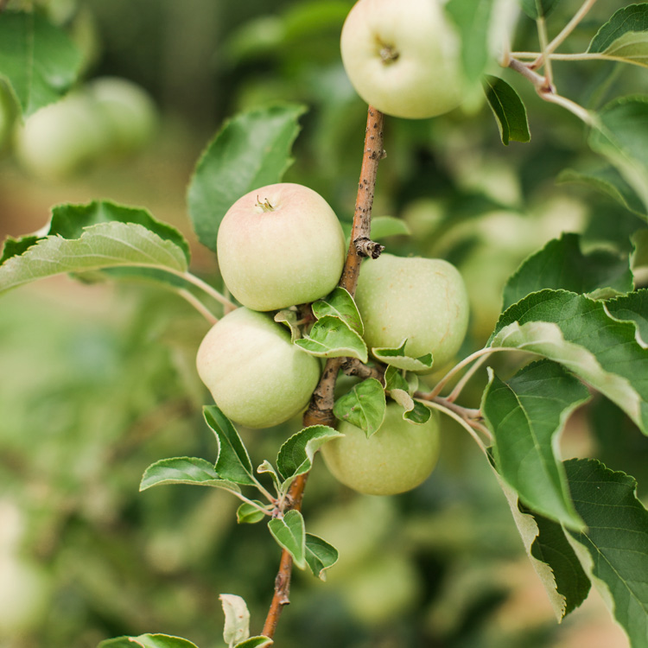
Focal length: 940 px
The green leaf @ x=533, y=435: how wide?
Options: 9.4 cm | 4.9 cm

4.9 cm

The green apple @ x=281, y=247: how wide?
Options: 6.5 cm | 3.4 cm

6.5 cm

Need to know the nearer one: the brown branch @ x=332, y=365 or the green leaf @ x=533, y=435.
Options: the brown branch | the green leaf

the green leaf

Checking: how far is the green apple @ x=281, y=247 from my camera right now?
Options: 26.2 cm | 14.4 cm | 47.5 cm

47.5 cm

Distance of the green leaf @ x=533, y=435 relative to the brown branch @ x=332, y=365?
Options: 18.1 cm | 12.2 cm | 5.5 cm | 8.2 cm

12.2 cm

